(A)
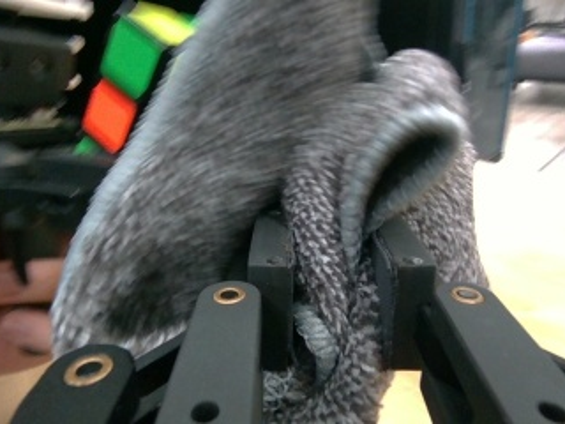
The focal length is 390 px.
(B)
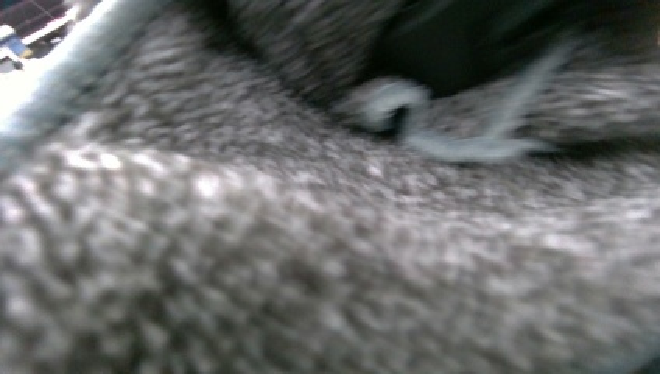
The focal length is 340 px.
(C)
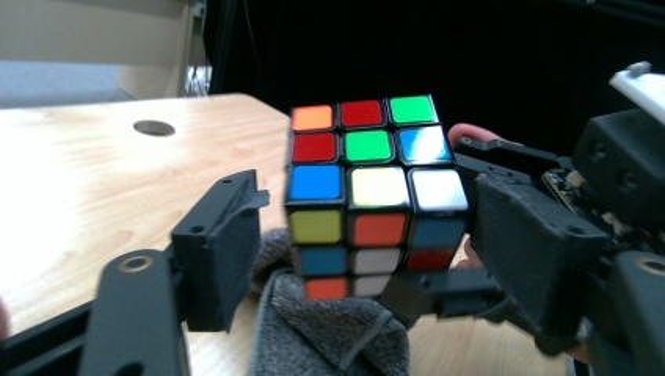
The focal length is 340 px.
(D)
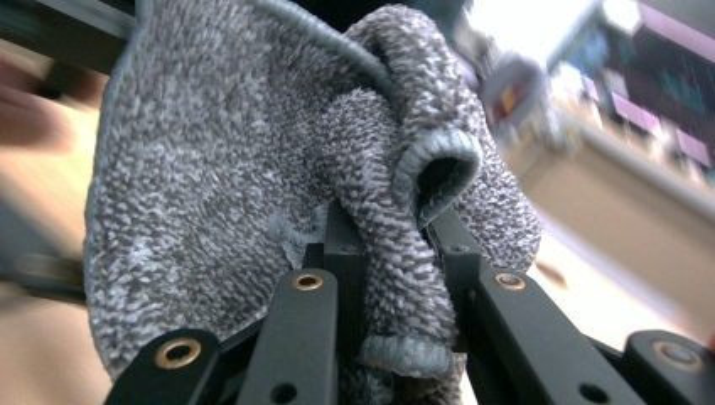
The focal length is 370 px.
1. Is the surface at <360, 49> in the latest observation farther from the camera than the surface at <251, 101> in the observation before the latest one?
nope
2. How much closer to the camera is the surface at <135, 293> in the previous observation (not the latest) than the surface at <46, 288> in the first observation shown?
11.0 centimetres
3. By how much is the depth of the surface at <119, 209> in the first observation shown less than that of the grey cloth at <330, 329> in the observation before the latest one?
10.0 centimetres
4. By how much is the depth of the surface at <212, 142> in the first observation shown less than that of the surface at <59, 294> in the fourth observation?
7.9 centimetres
